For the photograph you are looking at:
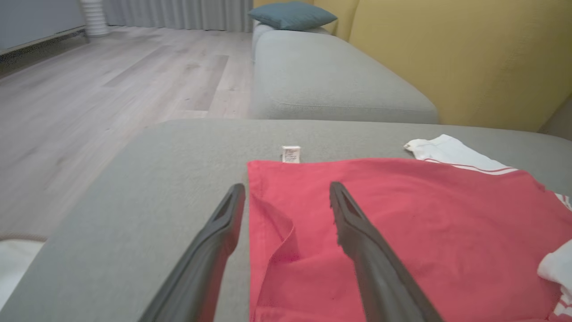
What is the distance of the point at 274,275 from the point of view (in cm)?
18.7

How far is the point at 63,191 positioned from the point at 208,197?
0.797 m

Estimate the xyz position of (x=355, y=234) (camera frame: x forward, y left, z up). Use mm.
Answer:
(77, -25, -23)

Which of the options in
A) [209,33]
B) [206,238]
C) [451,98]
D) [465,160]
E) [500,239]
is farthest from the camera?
[209,33]

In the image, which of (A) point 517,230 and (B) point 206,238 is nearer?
(B) point 206,238

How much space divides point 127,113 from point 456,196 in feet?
4.557

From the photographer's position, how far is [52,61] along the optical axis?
164.4cm

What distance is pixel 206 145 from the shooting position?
0.344 meters

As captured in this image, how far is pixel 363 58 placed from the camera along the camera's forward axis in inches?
37.74

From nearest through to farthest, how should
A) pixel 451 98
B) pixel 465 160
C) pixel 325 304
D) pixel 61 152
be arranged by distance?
pixel 325 304 → pixel 465 160 → pixel 451 98 → pixel 61 152

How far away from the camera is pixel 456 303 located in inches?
7.12

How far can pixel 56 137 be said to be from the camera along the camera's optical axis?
919 mm

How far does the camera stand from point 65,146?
87.7 cm

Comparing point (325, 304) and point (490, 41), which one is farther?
point (490, 41)

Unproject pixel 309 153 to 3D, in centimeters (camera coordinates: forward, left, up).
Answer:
(33.7, -3.6, 2.7)

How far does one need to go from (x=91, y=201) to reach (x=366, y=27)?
1433 mm

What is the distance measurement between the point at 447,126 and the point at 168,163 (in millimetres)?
545

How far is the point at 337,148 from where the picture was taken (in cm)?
35.2

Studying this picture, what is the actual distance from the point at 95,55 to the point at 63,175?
5.628 feet

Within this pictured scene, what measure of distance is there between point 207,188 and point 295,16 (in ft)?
5.093

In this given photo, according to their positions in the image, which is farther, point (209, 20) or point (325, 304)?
point (209, 20)

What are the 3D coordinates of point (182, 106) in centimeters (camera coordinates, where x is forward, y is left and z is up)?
(123.2, 59.0, 36.5)

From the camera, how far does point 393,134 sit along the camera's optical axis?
0.411 meters
